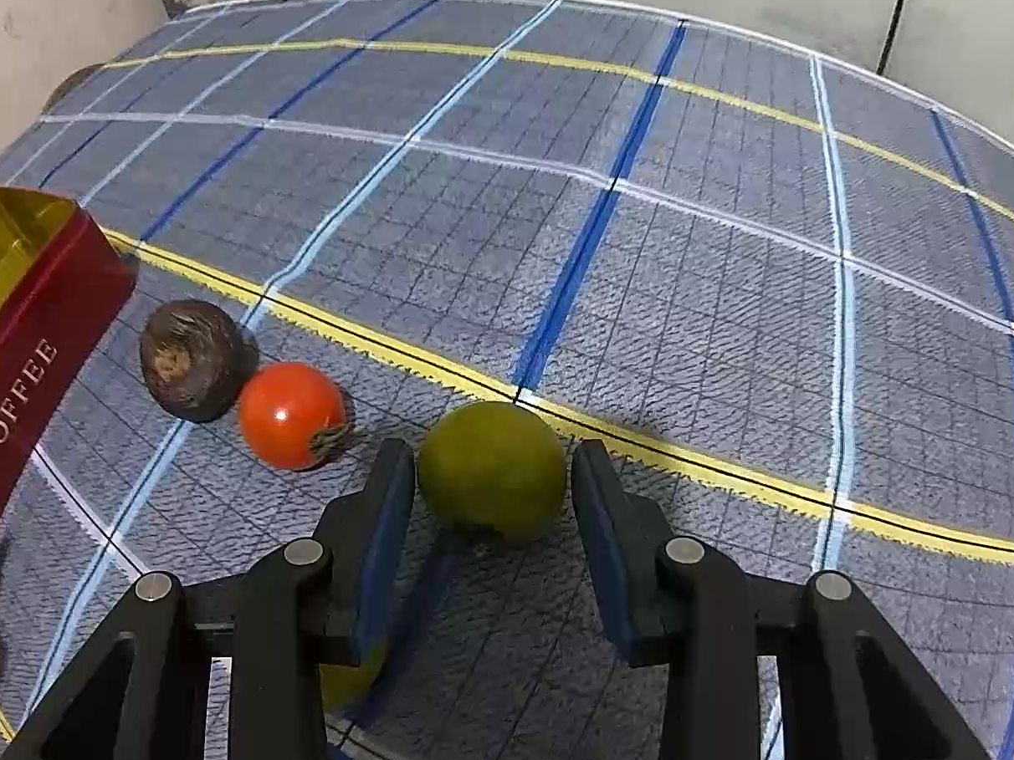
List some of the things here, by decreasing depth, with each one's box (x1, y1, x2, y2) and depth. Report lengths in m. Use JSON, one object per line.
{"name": "dark brown round fruit", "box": [139, 299, 253, 422], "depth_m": 0.144}
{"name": "red tomato", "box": [238, 362, 347, 470], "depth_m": 0.128}

